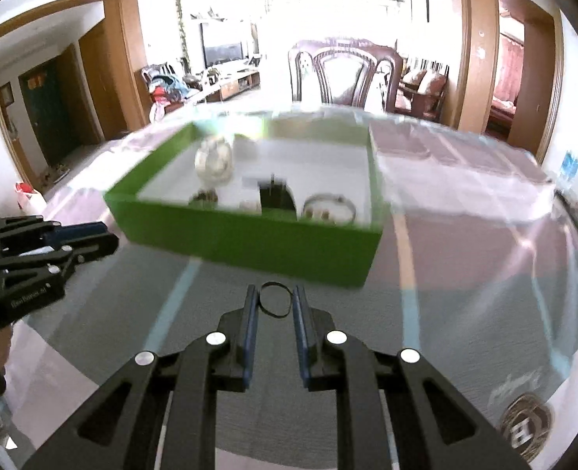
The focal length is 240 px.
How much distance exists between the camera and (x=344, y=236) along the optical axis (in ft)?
0.536

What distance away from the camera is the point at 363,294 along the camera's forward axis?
0.658ft

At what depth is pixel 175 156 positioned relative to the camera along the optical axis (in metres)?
0.319

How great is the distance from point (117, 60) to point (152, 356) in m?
3.578

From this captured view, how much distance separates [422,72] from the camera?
6.974 feet

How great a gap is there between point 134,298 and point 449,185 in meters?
0.449

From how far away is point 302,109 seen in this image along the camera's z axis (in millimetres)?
565

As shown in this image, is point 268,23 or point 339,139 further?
point 268,23

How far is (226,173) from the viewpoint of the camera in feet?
1.070

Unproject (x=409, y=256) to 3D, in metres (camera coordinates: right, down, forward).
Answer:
(0.125, 0.023, 0.227)

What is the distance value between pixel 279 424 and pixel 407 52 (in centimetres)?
475.4

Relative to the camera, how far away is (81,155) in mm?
2653

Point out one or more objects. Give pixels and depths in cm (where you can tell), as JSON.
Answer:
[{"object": "green box", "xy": [261, 243], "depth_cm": 18.9}, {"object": "thin black ring", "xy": [276, 316]}, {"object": "carved wooden chair", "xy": [343, 74], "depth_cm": 76.0}, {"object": "bangle", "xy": [329, 207]}]

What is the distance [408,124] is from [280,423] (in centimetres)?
62.2

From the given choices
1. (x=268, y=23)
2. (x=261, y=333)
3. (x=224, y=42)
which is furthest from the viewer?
(x=268, y=23)

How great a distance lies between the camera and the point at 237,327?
87mm

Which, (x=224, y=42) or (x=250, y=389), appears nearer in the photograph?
(x=250, y=389)

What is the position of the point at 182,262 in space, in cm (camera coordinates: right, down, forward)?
(-11.0, 2.9, 23.2)
